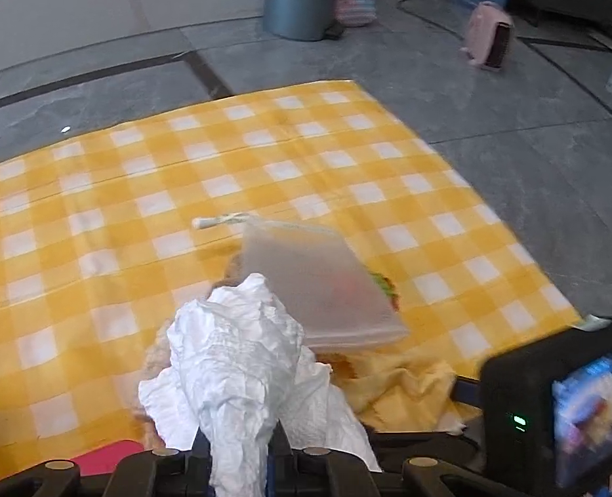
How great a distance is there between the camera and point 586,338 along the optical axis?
0.16m

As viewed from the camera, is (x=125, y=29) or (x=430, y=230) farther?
(x=125, y=29)

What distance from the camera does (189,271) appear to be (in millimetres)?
361

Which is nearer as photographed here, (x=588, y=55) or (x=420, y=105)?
(x=420, y=105)

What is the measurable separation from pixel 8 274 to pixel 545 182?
1.29m

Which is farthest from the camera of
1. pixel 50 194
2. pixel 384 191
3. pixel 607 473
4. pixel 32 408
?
pixel 384 191

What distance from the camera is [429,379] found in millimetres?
311

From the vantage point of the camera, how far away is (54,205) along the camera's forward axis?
0.39 metres

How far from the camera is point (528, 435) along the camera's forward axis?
145mm

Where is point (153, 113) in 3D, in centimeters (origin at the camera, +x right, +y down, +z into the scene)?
(-37.0, -34.7, 116.0)

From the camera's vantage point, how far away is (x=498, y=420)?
157mm

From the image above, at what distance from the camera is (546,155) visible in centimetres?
133.7

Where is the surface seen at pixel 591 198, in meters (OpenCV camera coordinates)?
(0.827, -0.169, 1.243)

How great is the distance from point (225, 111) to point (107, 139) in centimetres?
12.8

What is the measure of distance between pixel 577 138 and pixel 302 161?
4.611ft

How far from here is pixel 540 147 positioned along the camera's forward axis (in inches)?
53.43

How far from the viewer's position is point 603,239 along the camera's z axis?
1130 millimetres

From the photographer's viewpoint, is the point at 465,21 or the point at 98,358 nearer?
the point at 98,358

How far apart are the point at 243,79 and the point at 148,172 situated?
38.45 inches

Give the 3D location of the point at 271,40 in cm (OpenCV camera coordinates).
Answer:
(-9.5, -69.0, 152.0)

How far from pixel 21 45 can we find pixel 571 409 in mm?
1606

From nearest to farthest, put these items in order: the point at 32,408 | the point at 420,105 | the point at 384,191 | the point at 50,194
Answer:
1. the point at 32,408
2. the point at 50,194
3. the point at 384,191
4. the point at 420,105

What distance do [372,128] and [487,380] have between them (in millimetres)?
406
